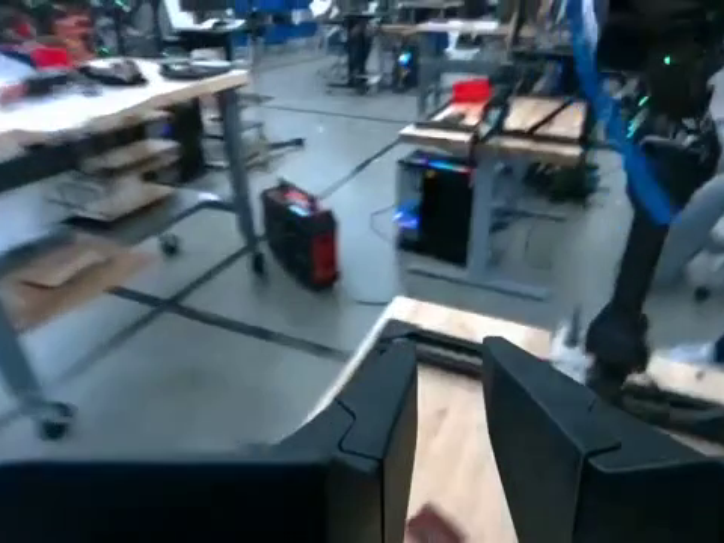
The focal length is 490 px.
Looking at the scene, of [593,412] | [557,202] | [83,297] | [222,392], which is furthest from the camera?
[557,202]

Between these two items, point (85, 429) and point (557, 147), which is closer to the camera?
point (85, 429)

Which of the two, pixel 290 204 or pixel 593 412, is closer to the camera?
pixel 593 412

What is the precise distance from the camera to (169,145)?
2432mm

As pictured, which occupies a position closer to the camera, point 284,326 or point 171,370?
point 171,370

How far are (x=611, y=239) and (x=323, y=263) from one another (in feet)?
5.754

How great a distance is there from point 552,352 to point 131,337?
1886mm

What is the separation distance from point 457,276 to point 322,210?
0.779 meters

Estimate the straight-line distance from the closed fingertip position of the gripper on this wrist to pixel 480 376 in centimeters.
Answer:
71.6

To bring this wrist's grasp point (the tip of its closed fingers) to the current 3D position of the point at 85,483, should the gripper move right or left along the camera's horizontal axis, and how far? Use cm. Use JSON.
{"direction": "left", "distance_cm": 4.0}

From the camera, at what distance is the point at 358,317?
2249 millimetres

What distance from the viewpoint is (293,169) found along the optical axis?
13.011ft

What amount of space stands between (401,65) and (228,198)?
415.3 centimetres

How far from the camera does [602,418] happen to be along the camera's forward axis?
0.213 ft

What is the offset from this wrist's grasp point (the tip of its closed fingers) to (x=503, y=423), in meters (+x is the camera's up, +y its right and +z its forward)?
(-0.009, 0.006, -0.018)

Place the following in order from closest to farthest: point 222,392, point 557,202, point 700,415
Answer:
point 700,415 → point 222,392 → point 557,202

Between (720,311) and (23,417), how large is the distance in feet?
9.508

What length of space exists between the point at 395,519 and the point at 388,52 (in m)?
6.481

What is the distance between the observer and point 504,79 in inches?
82.36

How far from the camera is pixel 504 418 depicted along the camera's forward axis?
8.9 centimetres

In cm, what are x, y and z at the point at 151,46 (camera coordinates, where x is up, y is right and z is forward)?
(156.7, -145.1, 352.8)

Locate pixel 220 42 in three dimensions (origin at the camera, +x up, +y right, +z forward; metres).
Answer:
(1.738, -1.062, 3.821)

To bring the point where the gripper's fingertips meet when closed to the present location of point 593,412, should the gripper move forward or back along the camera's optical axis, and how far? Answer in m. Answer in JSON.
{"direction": "back", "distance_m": 0.041}

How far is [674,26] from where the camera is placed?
0.290 m

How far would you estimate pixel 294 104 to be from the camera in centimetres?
572.0

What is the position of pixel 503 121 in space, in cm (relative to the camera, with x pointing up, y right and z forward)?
(65.0, 61.2, 207.0)

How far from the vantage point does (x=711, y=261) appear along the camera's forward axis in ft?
8.129
